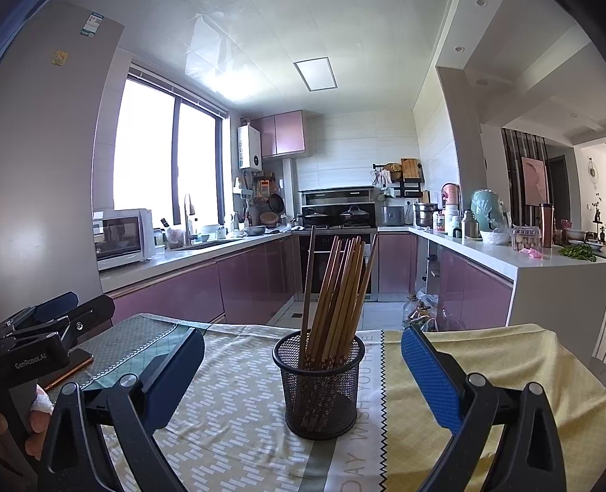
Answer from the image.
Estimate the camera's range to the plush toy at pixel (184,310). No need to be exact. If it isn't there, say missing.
missing

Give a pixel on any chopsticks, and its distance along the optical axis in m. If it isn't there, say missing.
(336,297), 0.27 m

